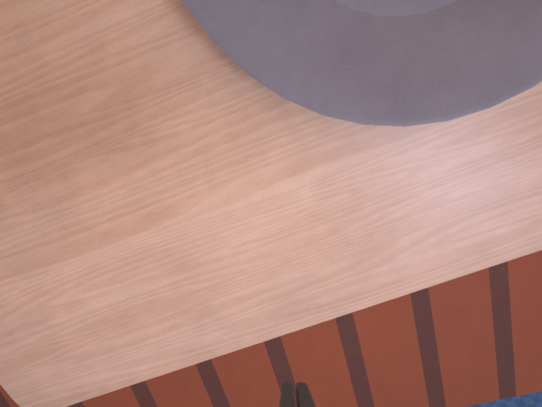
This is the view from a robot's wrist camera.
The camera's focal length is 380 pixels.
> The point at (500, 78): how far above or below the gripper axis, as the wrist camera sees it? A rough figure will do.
Up by 69 mm
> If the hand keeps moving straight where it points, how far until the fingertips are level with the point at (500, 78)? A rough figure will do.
83 mm
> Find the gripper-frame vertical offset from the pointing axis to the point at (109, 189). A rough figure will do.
Up by 19 mm
